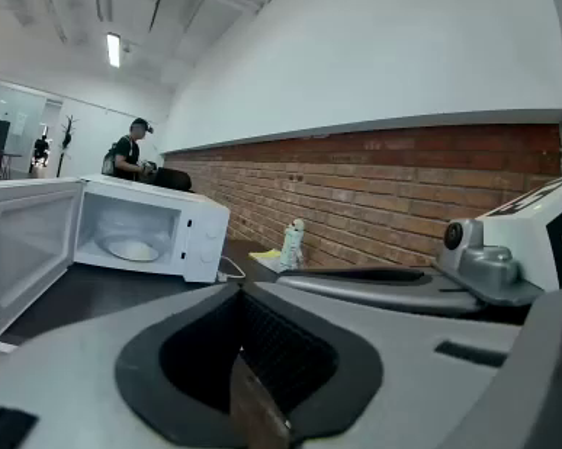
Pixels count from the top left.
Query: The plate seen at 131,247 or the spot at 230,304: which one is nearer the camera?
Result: spot at 230,304
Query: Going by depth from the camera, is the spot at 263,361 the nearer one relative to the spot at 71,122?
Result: Yes.
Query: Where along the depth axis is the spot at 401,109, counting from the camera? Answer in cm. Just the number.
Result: 67.6
